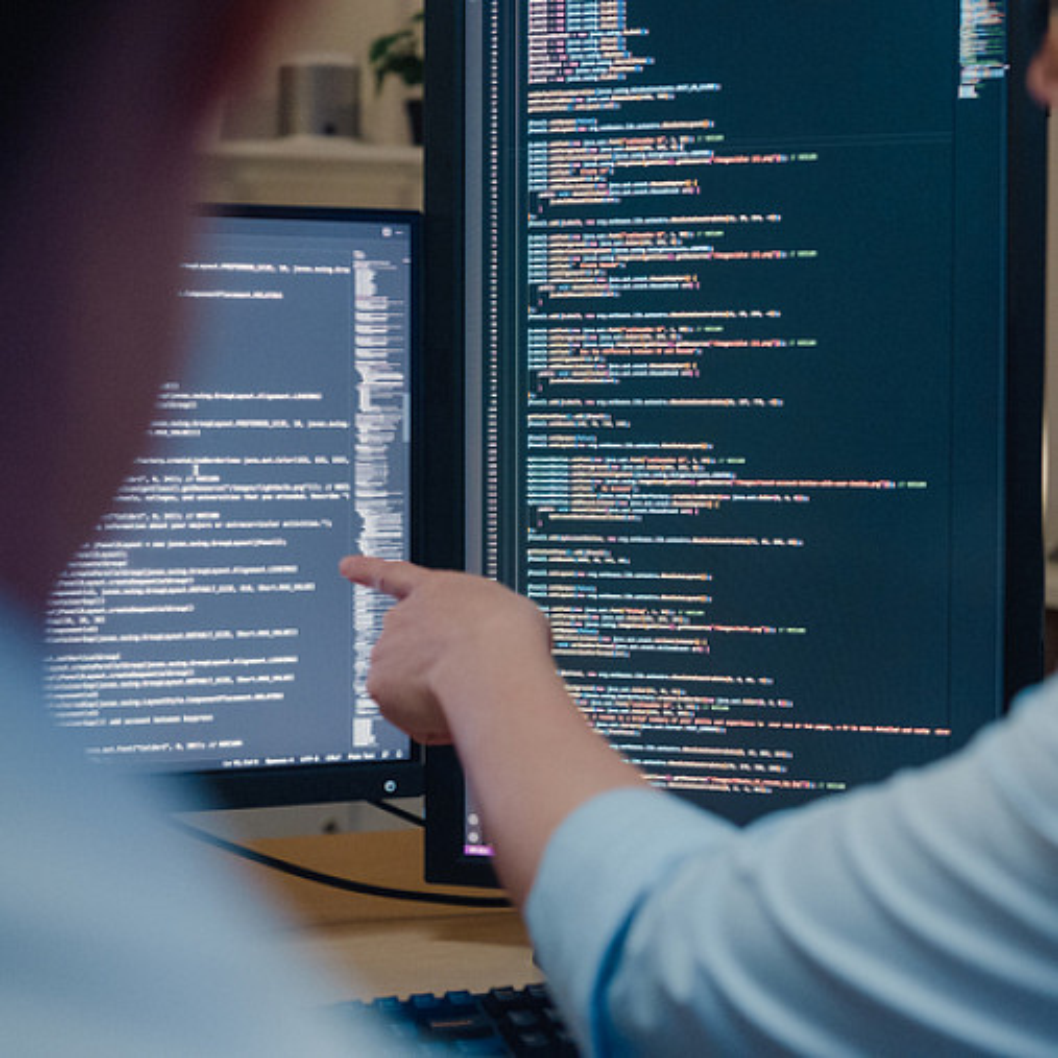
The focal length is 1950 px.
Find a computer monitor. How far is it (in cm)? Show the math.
Position in the image: (257, 524)
Edges: (203, 804), (328, 211)
Apparent size = √((328 - 203)² + (804 - 211)²) = 606 px
Actual size ≈ 33.0 cm
Depth = focal length · actual size / apparent size = 1950 · 33.0 / 606 = 106.2 cm
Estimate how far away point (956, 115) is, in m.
1.027
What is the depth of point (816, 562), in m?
1.043
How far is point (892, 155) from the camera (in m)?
1.034
